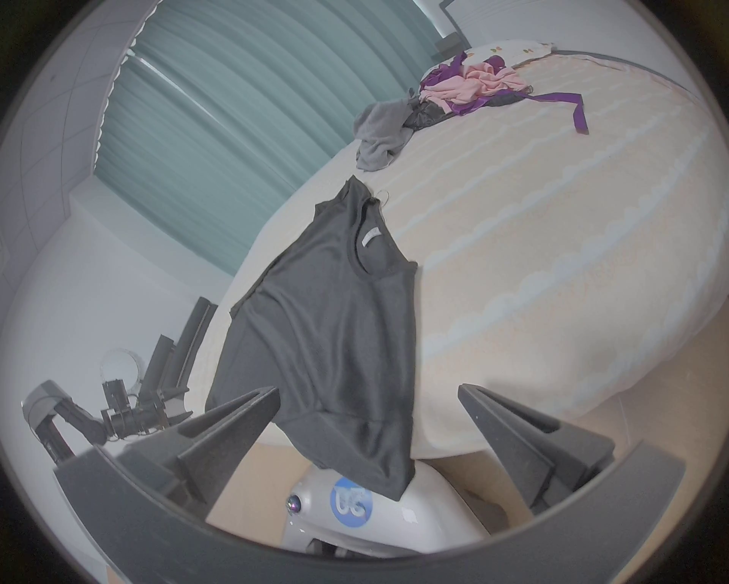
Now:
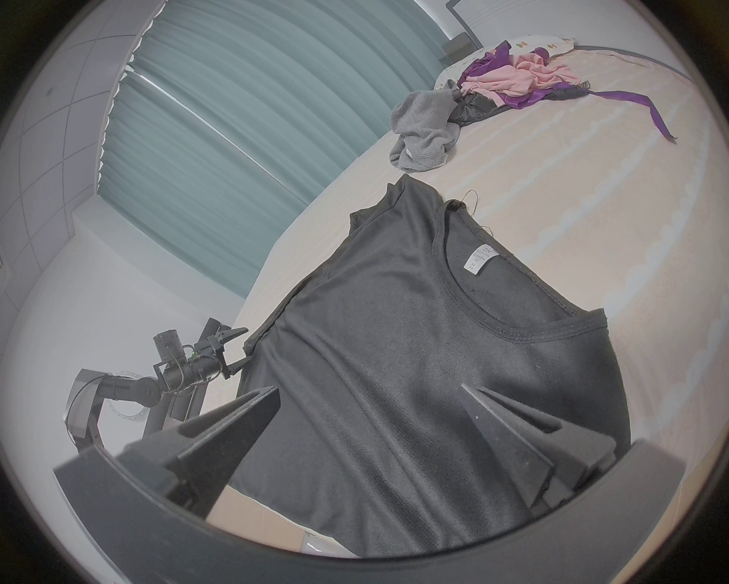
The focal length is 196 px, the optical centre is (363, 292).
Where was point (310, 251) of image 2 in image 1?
[288, 233]
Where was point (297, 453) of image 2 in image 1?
[256, 368]
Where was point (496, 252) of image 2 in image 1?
[379, 232]
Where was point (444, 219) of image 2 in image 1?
[361, 211]
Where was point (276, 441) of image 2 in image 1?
[245, 367]
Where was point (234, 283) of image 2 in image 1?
[224, 262]
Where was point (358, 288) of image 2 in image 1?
[308, 259]
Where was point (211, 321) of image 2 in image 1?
[201, 299]
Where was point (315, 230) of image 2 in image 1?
[295, 215]
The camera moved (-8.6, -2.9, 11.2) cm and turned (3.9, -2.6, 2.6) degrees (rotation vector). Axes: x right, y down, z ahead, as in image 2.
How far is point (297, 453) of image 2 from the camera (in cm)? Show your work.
Same point in image 1: (256, 368)
Lens distortion: too large to triangulate
Estimated depth ≈ 18.3 cm
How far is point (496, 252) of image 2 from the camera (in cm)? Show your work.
Same point in image 1: (379, 232)
Lens distortion: too large to triangulate
Estimated depth ≈ 15.5 cm
